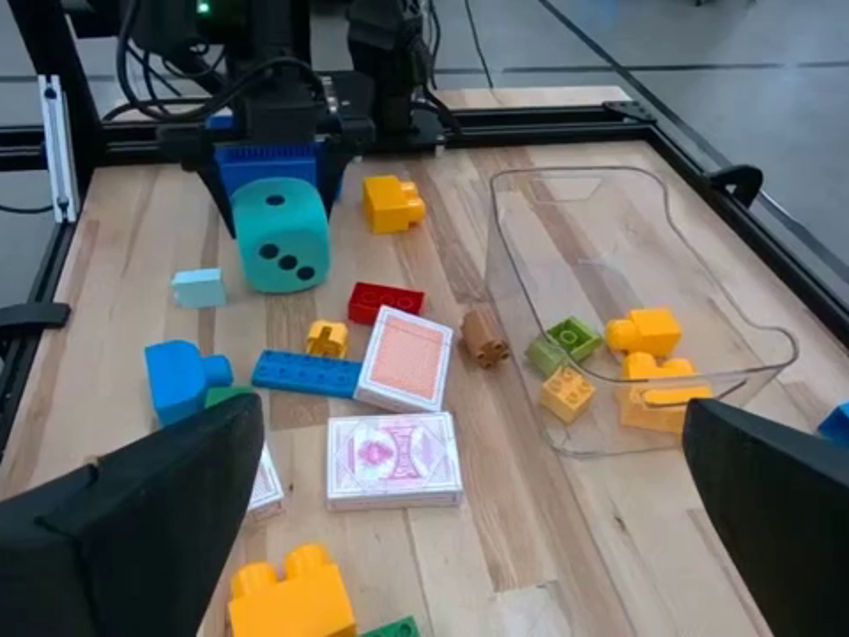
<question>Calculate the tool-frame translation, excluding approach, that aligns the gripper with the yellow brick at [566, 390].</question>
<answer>right by 88 mm; down by 130 mm</answer>
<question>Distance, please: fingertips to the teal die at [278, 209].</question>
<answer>432 mm</answer>
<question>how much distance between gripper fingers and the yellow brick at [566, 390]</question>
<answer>305 mm</answer>
